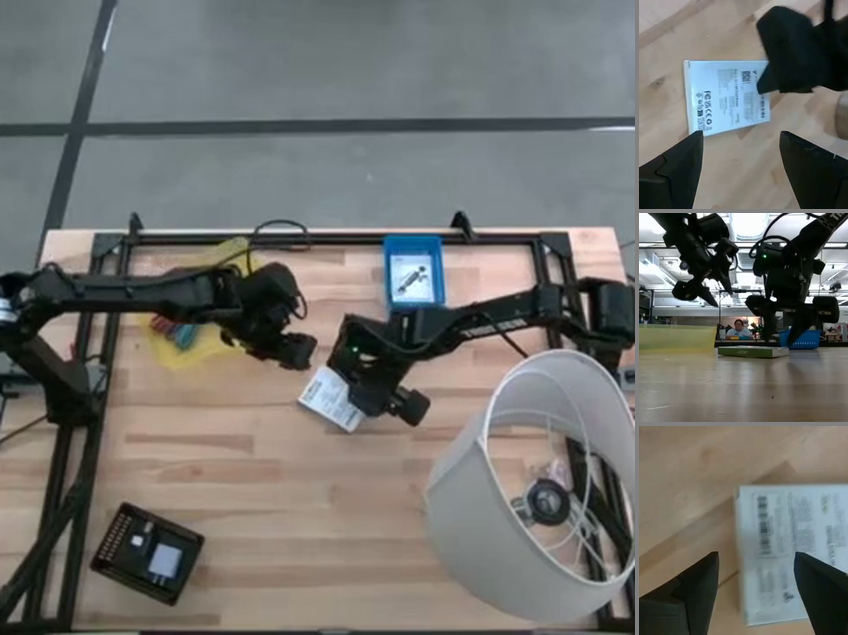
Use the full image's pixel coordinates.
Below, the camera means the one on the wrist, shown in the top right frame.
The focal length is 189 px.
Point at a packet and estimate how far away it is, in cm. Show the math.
Location: (727, 95)
Edge pixels: (724, 60), (729, 130)
Size in pixels = √((729 - 724)² + (130 - 60)²) = 70 px
Real size ≈ 8.3 cm
Depth = focal length × real size / size in pixels = 189 × 8.3 / 70 = 22.4 cm
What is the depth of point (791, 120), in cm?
31.8
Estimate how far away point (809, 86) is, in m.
0.138
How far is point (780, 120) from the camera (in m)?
0.303
